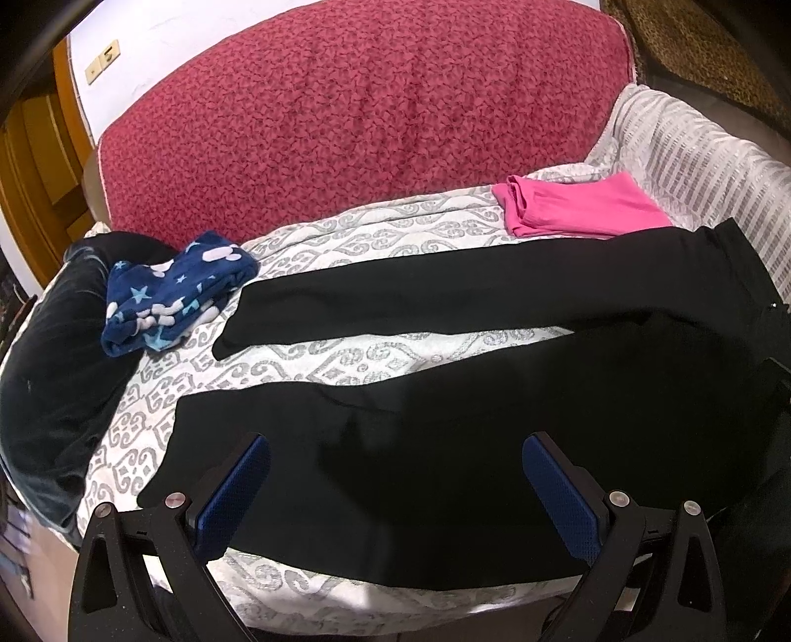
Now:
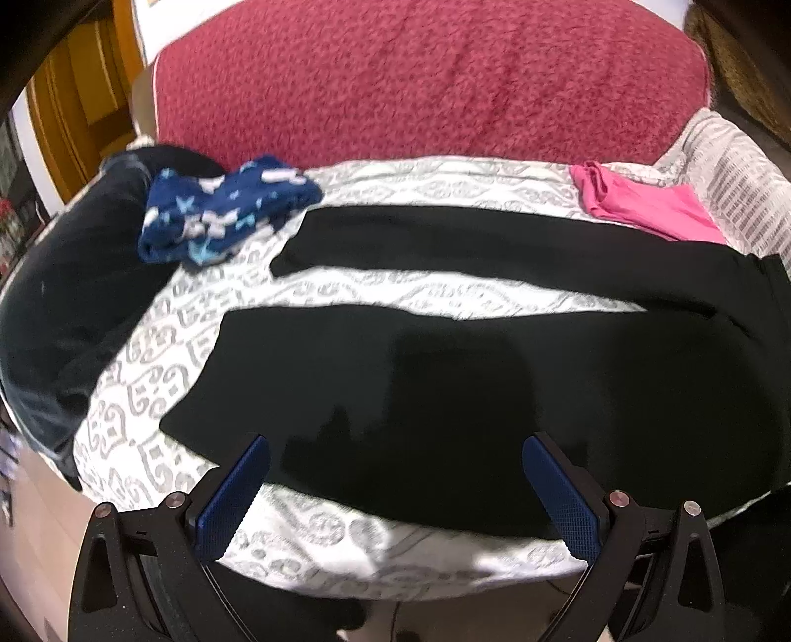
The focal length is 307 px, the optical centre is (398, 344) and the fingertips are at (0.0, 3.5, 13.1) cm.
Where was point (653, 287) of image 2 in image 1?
[582, 303]
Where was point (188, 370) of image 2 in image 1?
[155, 452]
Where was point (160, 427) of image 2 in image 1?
[138, 503]
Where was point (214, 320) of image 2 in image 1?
[173, 405]
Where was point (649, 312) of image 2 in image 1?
[576, 333]
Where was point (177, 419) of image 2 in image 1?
[151, 495]
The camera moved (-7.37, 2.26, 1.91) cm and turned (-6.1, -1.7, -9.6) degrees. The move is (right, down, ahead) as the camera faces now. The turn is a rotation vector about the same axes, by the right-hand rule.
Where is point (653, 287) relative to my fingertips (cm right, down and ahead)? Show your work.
Same point in image 1: (582, 303)
Lens distortion: too large to triangulate
Depth by eye: about 20.8 cm
Right of the camera: about 23.8 cm
Down from the camera: about -5.3 cm
From the fingertips = (right, down, depth) - fingertips = (23.8, -5.3, 20.8) - (0.0, 3.5, 13.1) = (23.8, -8.8, 7.7) cm
Between the fingers? no
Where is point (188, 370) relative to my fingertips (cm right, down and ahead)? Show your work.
Same point in image 1: (155, 452)
Lens distortion: too large to triangulate
Depth by eye: about 24.0 cm
Right of the camera: about -20.1 cm
Down from the camera: about 2.4 cm
From the fingertips = (right, down, depth) - fingertips = (-20.1, 2.4, 24.0) - (0.0, 3.5, 13.1) = (-20.1, -1.1, 10.9) cm
Between the fingers? no
